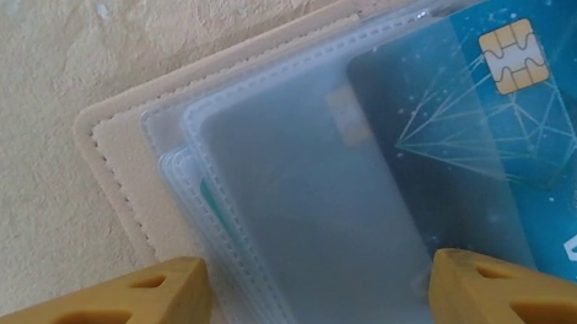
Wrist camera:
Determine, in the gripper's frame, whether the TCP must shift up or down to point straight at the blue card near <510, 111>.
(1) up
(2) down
(1) up
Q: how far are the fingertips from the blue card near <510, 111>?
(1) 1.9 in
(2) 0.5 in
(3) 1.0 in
(1) 1.9 in
